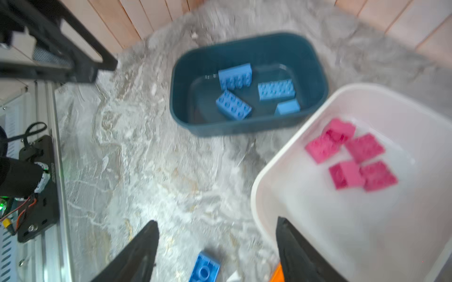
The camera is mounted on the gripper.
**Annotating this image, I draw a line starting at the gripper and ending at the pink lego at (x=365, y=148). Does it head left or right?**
right

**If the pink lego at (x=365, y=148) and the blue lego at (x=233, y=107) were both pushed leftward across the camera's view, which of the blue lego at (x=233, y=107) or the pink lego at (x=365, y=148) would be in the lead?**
the blue lego

